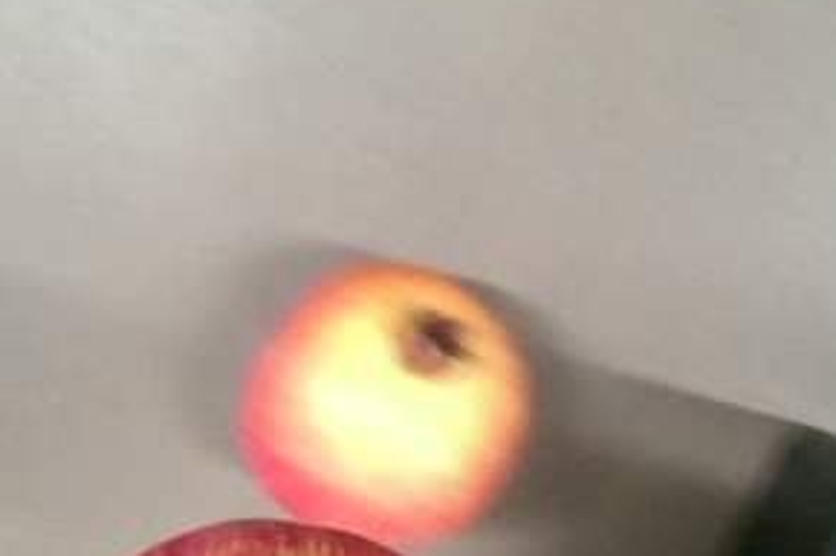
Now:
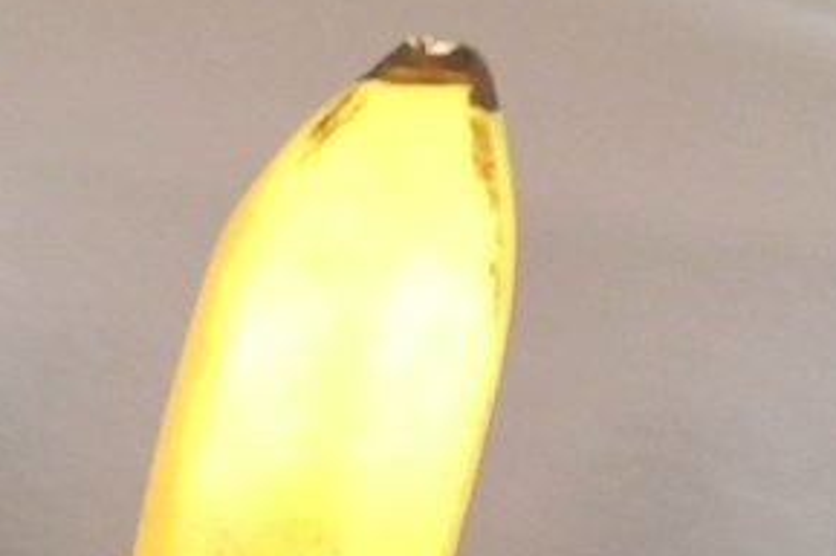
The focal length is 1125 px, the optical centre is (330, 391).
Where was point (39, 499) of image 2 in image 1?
[709, 300]
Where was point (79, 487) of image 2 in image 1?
[760, 292]
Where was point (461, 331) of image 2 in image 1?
out of view
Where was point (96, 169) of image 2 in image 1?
out of view
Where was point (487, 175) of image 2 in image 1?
out of view
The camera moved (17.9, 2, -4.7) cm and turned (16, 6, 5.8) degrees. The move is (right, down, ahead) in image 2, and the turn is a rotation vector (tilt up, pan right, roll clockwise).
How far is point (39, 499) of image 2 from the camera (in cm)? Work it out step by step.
In image 1: (709, 300)
Lens distortion: small
Corrected for the turn = (709, 300) rotated by (-16, -6, -5.8) degrees = (590, 583)
Shift in x = 590 - 39 = 551 px
Pixels from centre = 590 - 330 = 260 px
Depth = (focal length * move right - pixels from centre * move ahead) / shift = (1125 * 17.9 - 260 * (-4.7)) / 551 = (20137.5 - (-1222)) / 551 = 21359.5 / 551 = 38.8 cm
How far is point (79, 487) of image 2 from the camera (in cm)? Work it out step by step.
In image 1: (760, 292)
Lens distortion: small
Corrected for the turn = (760, 292) rotated by (-16, -6, -5.8) degrees = (637, 570)
Shift in x = 637 - 79 = 558 px
Pixels from centre = 637 - 330 = 307 px
Depth = (focal length * move right - pixels from centre * move ahead) / shift = (1125 * 17.9 - 307 * (-4.7)) / 558 = (20137.5 - (-1442.9)) / 558 = 21580.4 / 558 = 38.7 cm
